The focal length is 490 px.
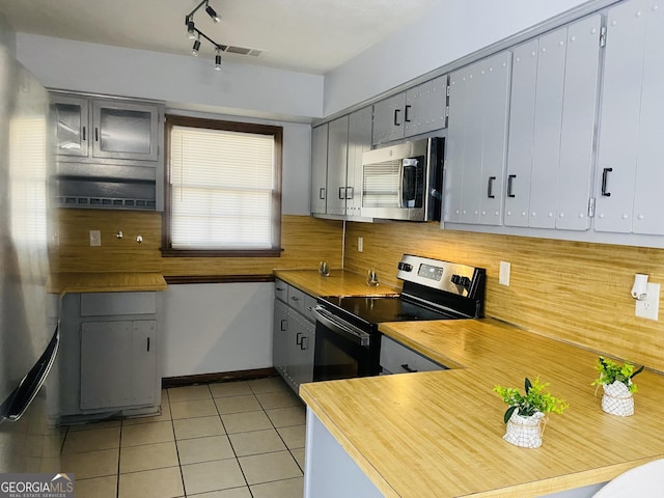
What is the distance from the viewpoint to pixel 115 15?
2.85 m

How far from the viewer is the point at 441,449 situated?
3.89 feet

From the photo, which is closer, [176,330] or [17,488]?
[17,488]

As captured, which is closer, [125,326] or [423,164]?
[423,164]

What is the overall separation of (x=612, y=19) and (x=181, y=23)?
2352 mm

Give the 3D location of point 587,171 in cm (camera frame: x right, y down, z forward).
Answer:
(89, -27, 169)

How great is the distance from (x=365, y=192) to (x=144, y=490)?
2.15 meters

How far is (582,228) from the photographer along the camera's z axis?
1.70 metres

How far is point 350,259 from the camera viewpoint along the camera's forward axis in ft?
14.5

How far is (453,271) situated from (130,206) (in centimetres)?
236

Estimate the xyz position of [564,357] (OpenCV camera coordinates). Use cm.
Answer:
(95, 44, 199)

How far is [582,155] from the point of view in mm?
1709

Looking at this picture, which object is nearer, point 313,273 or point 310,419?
point 310,419

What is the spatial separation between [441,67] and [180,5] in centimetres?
147

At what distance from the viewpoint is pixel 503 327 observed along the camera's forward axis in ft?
8.11

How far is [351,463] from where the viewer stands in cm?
134

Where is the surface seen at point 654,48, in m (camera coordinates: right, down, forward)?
(0.97, -0.61, 1.47)

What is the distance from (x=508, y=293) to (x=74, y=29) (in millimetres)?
3111

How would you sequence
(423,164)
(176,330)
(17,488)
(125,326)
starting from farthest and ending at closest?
(176,330) > (125,326) > (423,164) > (17,488)

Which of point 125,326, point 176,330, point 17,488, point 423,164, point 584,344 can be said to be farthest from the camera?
point 176,330

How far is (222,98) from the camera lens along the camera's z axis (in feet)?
12.3

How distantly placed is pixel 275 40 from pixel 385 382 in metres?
2.45

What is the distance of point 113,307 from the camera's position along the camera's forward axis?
10.8 ft
